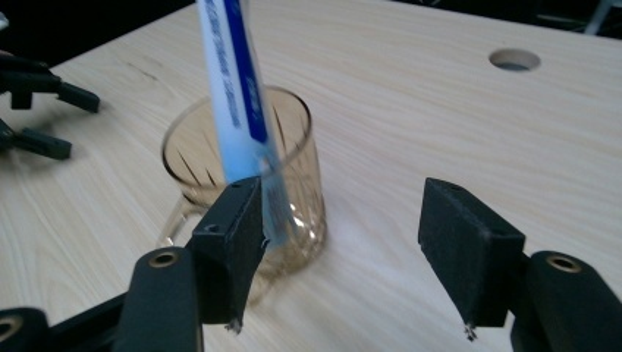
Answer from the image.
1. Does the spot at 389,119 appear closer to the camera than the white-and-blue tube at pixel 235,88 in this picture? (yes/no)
No
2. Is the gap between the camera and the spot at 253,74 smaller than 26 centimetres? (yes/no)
Yes
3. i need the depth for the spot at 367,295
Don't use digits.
Twenty centimetres
